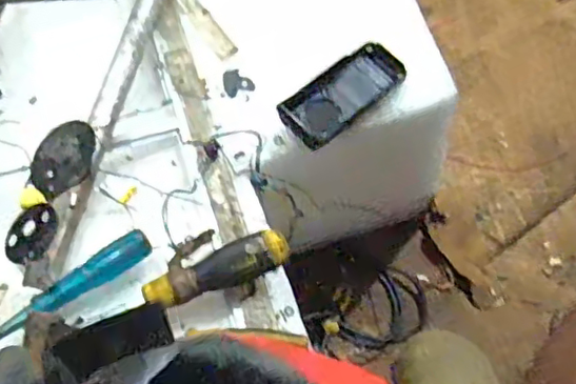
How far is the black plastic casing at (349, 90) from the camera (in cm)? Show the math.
Edges: (291, 132), (394, 56)
True span ≈ 11.9 cm
Span in pixels = √((394 − 291)² + (132 − 56)²) = 128 px
Focal length ≈ 640 px
Distance = focal length × true span / span in pixels = 640 × 11.9 / 128 = 59.5 cm
